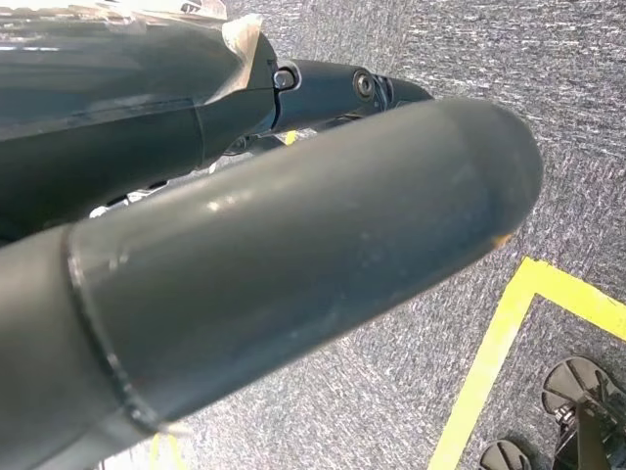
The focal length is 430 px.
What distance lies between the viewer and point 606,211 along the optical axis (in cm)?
47.4

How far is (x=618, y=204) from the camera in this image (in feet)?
1.523

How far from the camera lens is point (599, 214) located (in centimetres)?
48.1

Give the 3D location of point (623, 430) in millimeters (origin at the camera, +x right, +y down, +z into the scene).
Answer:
(335, 211, 429)

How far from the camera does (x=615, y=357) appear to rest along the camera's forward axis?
1.516 feet

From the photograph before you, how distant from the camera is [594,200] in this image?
485 mm

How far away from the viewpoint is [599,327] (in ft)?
1.563

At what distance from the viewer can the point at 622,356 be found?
45.6cm

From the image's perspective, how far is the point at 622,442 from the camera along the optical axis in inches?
16.87

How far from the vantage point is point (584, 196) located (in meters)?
0.495
